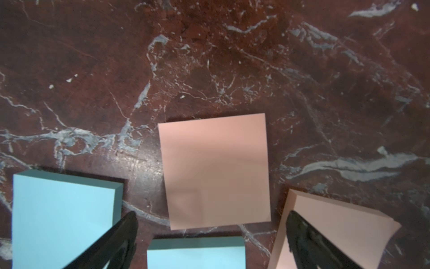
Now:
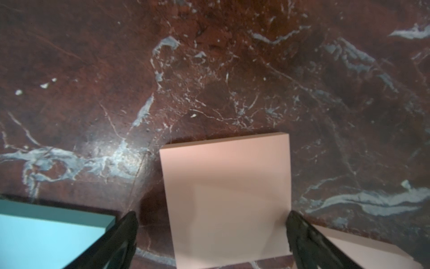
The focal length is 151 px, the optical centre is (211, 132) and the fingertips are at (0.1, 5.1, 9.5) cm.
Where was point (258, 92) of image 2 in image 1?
[235, 74]
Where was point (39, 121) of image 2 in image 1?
[66, 107]
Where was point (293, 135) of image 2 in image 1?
[268, 109]
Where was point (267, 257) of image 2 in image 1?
[253, 221]
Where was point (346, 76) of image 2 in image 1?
[313, 54]
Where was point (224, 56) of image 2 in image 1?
[205, 46]
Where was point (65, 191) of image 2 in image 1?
[85, 163]
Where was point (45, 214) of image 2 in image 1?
[70, 179]
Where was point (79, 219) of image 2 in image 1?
[95, 185]
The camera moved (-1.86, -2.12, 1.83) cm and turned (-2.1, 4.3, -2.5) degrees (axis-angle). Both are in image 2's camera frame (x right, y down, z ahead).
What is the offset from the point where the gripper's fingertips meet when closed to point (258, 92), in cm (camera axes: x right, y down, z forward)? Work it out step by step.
In image 1: (235, 74)
Lens distortion: small
Corrected for the turn = (235, 74) rotated by (2.1, -4.3, 2.5) degrees = (226, 69)
Disparity in x = 226 − 258 = -32 px
Pixels from centre = 226 − 211 = 15 px
Depth = (focal length × move right − pixels from centre × move ahead) / disparity = (151 × (-1.86) − 15 × 1.83) / (-32) = (-280.86 − 27.45) / (-32) = -308.31 / (-32) = 9.6 cm
Right of the camera ≈ 3.0 cm
Down from the camera ≈ -2.3 cm
From the fingertips = (right, down, depth) − fingertips = (3.0, -2.3, 9.6) − (0.1, 5.1, 9.5) = (2.9, -7.4, 0.1) cm
Would the fingertips close on that exact spot? no
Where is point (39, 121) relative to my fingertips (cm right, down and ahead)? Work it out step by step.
In image 1: (66, 107)
Lens distortion: small
Corrected for the turn = (66, 107) rotated by (2.1, -4.3, 2.5) degrees = (43, 92)
Disparity in y = 92 − 121 = -29 px
Pixels from centre = 92 − 132 = -40 px
Depth = (focal length × move down − pixels from centre × move ahead) / disparity = (151 × (-2.12) − (-40) × 1.83) / (-29) = (-320.12 − (-73.2)) / (-29) = -246.92 / (-29) = 8.5 cm
Right of the camera = (x − centre x) × depth / focal length = (39 − 211) × 8.5 / 151 = -9.7 cm
Down from the camera = (y − centre y) × depth / focal length = (121 − 132) × 8.5 / 151 = -0.6 cm
From the fingertips = (right, down, depth) − fingertips = (-9.7, -0.6, 8.5) − (0.1, 5.1, 9.5) = (-9.8, -5.7, -1.0) cm
Would the fingertips close on that exact spot? no
